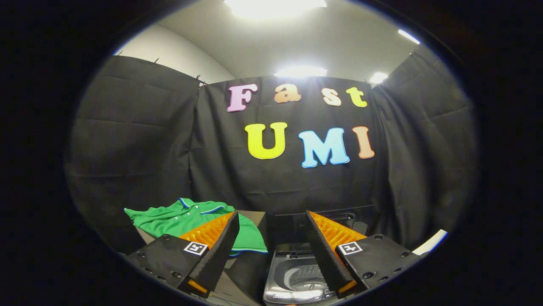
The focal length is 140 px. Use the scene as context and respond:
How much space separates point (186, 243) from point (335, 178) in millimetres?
994

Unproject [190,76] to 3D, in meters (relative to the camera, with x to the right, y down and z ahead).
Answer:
(-0.807, -0.890, 0.884)

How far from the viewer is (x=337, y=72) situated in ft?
7.10

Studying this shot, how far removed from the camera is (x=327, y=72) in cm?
225.8

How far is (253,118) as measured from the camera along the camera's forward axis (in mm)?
1070

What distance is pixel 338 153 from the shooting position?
95.0cm

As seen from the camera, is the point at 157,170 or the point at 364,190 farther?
the point at 364,190

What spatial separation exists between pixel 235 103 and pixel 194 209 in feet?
3.38

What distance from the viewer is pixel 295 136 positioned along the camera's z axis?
39.99 inches

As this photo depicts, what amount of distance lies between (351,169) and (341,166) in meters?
0.09

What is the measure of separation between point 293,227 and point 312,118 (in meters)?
0.89

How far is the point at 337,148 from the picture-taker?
955 mm

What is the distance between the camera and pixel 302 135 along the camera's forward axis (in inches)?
39.21

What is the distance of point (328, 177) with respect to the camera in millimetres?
930

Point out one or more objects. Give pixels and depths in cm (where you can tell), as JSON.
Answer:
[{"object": "green polo shirt", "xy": [178, 219], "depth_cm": 27.8}, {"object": "small top-loading washing machine", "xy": [292, 276]}, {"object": "table", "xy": [254, 216], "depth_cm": 41.3}]

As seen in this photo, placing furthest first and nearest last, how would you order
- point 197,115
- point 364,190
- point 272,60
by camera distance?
point 272,60, point 197,115, point 364,190

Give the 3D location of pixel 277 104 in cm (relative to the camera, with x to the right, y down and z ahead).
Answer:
(1.2, -52.0, 107.3)

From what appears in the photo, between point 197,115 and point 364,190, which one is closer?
point 364,190
